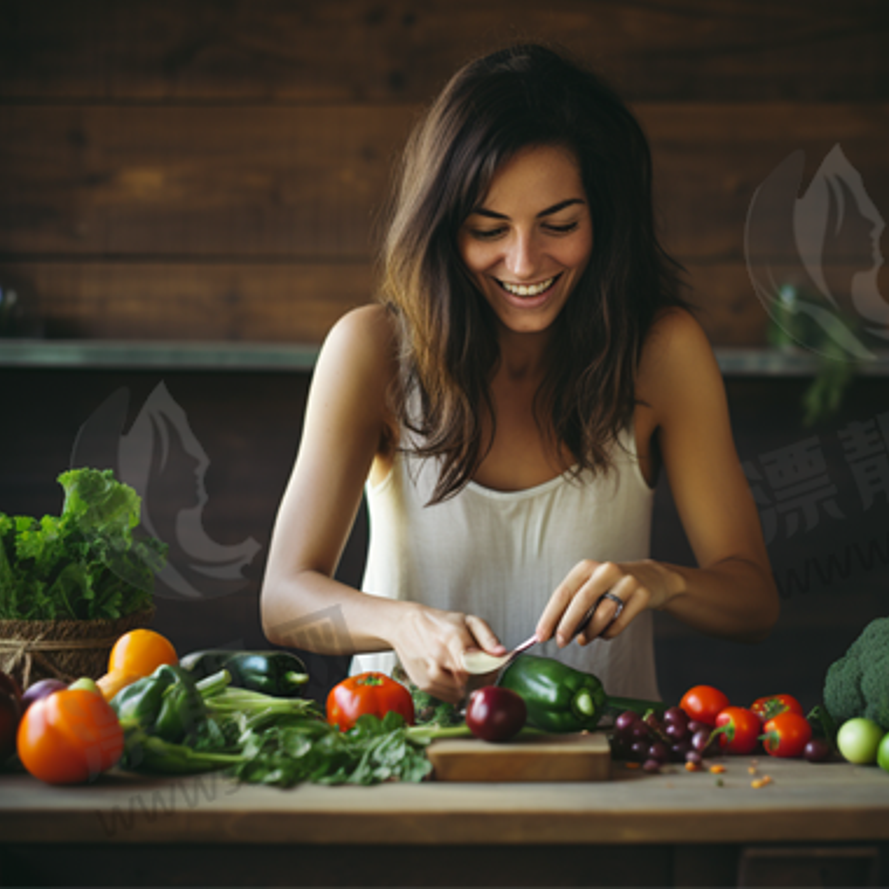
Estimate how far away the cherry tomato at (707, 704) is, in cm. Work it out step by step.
Endpoints: (681, 698), (714, 724)
Actual size ≈ 4.8 cm
Apparent size = √((714 − 681)² + (724 − 698)²) = 42 px
Focal length ≈ 1070 px
Depth = focal length × actual size ÷ apparent size = 1070 × 4.8 ÷ 42 = 122.3 cm
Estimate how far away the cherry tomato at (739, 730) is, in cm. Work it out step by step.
Endpoints: (738, 706), (738, 754)
Actual size ≈ 5.1 cm
Apparent size = 754 − 706 = 48 px
Depth = focal length × actual size ÷ apparent size = 1070 × 5.1 ÷ 48 = 113.7 cm
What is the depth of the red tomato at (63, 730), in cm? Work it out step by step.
Endpoints: (16, 737), (123, 737)
Actual size ≈ 9.8 cm
Apparent size = 123 − 16 = 107 px
Depth = focal length × actual size ÷ apparent size = 1070 × 9.8 ÷ 107 = 98.0 cm
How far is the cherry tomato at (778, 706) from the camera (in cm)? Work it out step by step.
Endpoints: (751, 710), (799, 703)
Actual size ≈ 5.4 cm
Apparent size = √((799 − 751)² + (710 − 703)²) = 49 px
Depth = focal length × actual size ÷ apparent size = 1070 × 5.4 ÷ 49 = 117.9 cm
